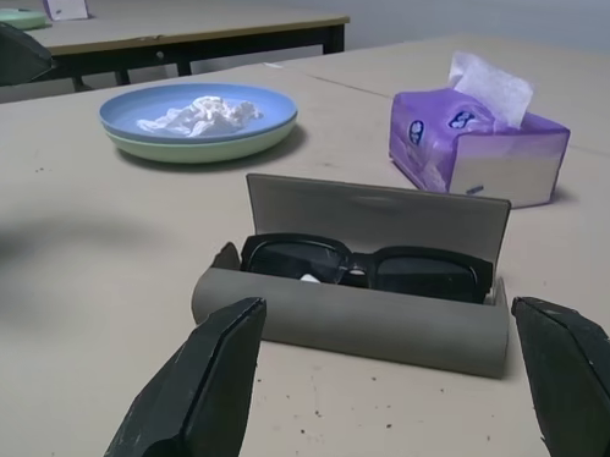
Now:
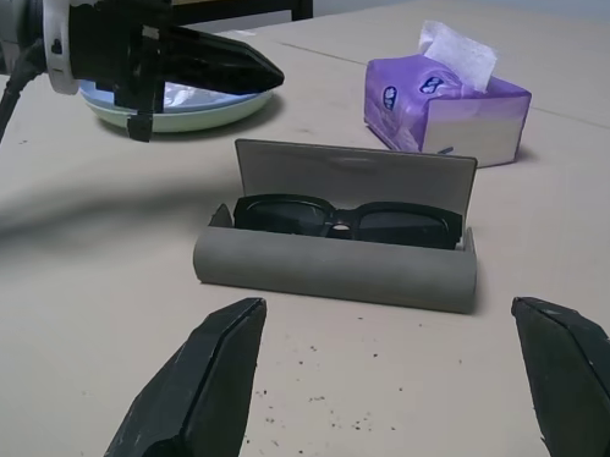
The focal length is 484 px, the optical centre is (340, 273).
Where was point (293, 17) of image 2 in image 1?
[325, 51]
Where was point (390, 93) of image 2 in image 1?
[417, 127]
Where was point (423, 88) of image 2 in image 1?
[452, 123]
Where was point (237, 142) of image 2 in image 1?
[249, 176]
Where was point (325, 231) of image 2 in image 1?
[339, 276]
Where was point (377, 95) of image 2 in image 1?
[403, 130]
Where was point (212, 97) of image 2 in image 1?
[232, 128]
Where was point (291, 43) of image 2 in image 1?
[319, 75]
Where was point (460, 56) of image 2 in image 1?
[492, 90]
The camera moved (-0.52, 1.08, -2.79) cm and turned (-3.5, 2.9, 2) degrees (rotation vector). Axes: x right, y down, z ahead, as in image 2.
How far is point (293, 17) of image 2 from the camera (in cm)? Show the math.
Same point in image 1: (325, 51)
Lens distortion: small
With the camera's turn undone = (325, 51) rotated by (3.5, -2.9, -2) degrees = (291, 14)
Disparity in y = 14 - 17 = -3 px, too small to triangulate
Estimated depth ≈ 147.9 cm
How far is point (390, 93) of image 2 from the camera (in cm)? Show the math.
Same point in image 1: (417, 127)
Lens distortion: small
With the camera's turn undone = (417, 127) rotated by (3.5, -2.9, -2) degrees = (388, 93)
Disparity in x = 388 - 390 = -2 px, too small to triangulate
Estimated depth ≈ 40.2 cm
